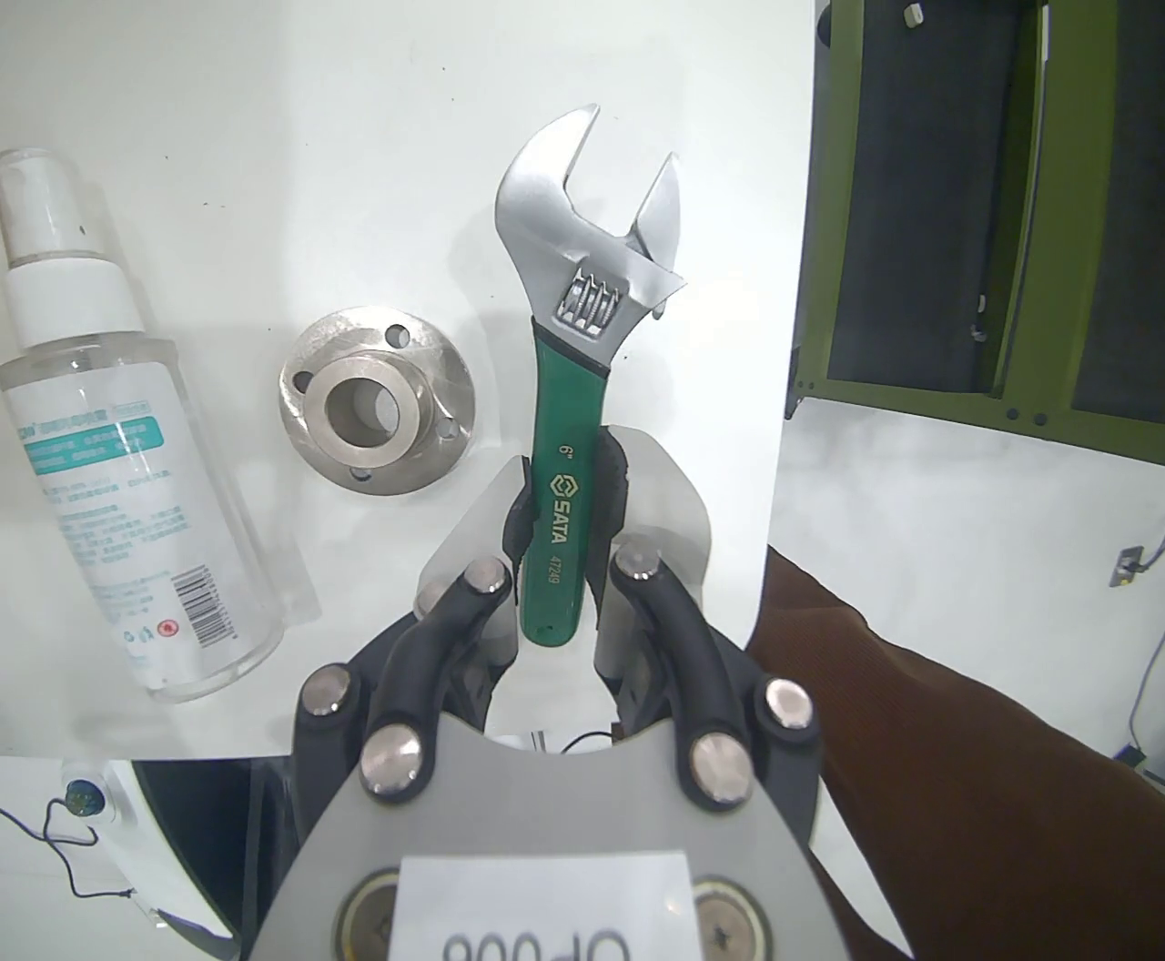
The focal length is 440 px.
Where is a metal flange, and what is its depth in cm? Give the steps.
Pixel: (382, 435)
Opposite edges: (280, 400), (473, 400)
Size in pixels = 473 - 280 = 193 px
Physical size ~ 5.8 cm
Distance = focal length * physical size / size in pixels = 440 * 5.8 / 193 = 13.2 cm
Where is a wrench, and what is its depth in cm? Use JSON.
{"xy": [592, 285], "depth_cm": 10.2}
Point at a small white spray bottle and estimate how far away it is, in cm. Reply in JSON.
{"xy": [95, 395], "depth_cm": 9.5}
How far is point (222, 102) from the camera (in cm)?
11.1
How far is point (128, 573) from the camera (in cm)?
10.3
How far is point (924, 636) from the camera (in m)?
1.05
